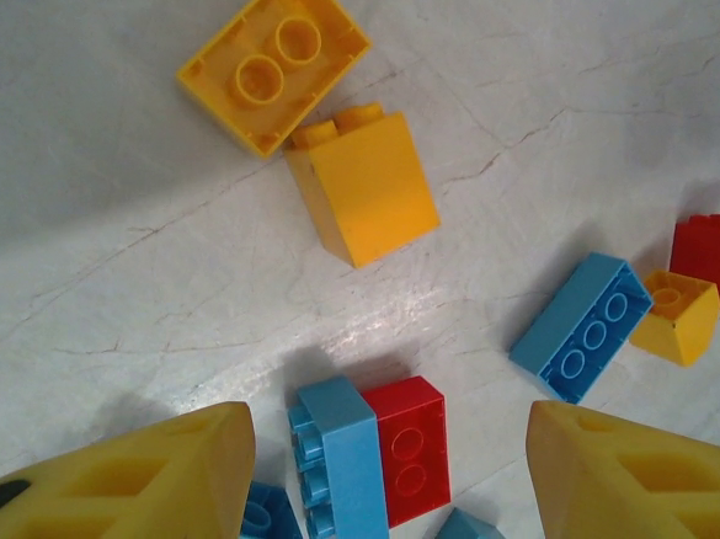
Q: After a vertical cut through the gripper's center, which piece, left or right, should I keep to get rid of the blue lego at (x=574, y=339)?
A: Left.
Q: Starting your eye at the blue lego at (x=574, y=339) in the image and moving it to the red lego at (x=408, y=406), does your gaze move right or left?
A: Left.
